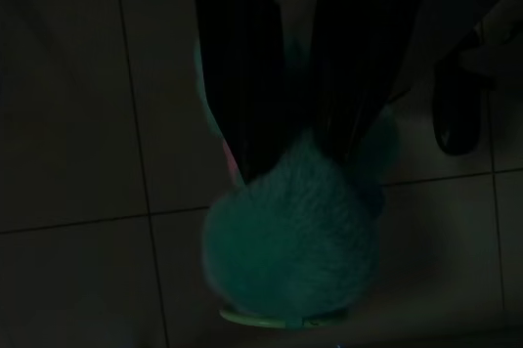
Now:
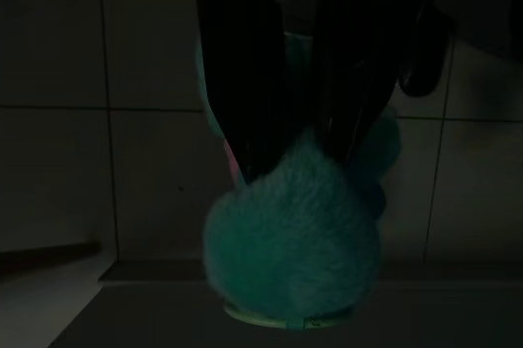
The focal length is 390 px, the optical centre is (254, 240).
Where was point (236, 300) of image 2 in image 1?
on the gripper
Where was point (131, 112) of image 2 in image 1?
[171, 215]
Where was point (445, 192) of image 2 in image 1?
[513, 247]
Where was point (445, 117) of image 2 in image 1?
[495, 171]
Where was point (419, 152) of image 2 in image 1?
[475, 210]
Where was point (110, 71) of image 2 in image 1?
[149, 179]
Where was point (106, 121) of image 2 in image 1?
[147, 227]
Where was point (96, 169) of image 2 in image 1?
[141, 275]
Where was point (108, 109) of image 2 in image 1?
[149, 215]
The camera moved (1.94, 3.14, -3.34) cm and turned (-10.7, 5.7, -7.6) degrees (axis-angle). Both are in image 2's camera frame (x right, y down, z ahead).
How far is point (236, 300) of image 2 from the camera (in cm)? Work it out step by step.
Same point in image 1: it moves with the camera, so can't triangulate
Depth by eye ≈ 9.1 cm
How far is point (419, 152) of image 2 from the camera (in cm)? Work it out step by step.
Same point in image 1: (475, 210)
Lens distortion: small
With the camera's turn undone = (475, 210) rotated by (10.7, -5.7, 7.6) degrees = (438, 165)
Disparity in x = 438 - 419 = 19 px
Pixels from centre = 438 - 254 = 184 px
Depth = (focal length · move right - pixels from centre · move ahead) / disparity = (390 · 1.94 - 184 · (-3.34)) / 19 = (756.6 - (-614.56)) / 19 = 1371.16 / 19 = 72.2 cm
